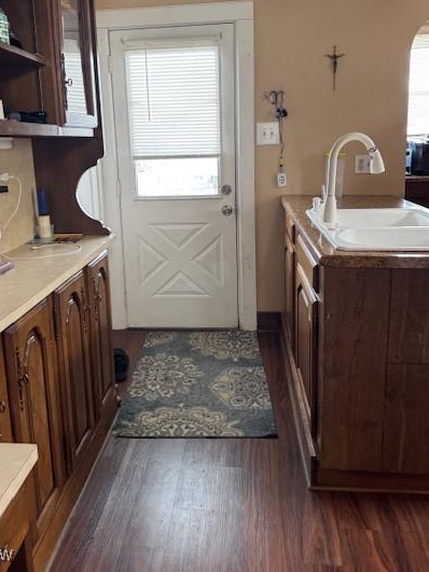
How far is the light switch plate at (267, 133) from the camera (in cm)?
318.0
